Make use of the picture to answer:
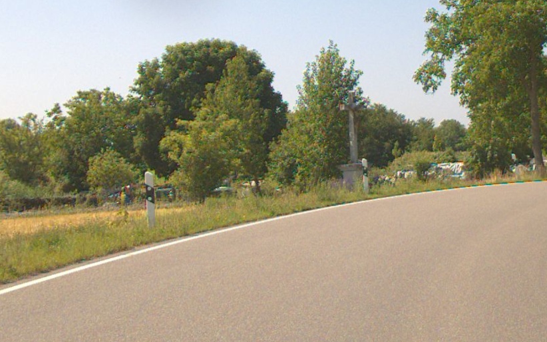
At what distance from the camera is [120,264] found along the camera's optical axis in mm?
13533

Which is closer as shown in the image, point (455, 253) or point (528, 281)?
point (528, 281)

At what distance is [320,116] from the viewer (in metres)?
40.2

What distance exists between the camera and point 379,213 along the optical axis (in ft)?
76.8

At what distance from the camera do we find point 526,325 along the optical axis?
9.32 m

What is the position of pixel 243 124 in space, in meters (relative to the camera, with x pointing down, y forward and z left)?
(-1.66, 40.05, 1.10)

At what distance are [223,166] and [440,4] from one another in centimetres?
1861

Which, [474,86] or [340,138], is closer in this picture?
[340,138]

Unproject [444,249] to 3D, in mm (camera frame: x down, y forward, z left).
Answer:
(1121, 15857, -2542)

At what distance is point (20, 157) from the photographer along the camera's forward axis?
74.6m

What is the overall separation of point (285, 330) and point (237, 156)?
29.2 meters

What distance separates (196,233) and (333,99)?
2365 cm

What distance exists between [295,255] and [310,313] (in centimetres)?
503

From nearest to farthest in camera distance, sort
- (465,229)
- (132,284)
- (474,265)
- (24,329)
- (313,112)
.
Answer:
(24,329)
(132,284)
(474,265)
(465,229)
(313,112)

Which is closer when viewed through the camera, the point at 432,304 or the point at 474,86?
the point at 432,304

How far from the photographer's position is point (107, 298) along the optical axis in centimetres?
1068

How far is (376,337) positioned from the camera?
863 cm

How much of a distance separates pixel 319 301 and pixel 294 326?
4.53 feet

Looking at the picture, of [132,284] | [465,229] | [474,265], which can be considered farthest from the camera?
[465,229]

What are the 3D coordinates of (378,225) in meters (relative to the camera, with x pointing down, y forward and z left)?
(0.98, 20.25, -1.98)

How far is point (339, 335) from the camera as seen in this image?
28.6ft

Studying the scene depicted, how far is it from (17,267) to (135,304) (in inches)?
104

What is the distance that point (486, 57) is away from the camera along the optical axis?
4868 cm
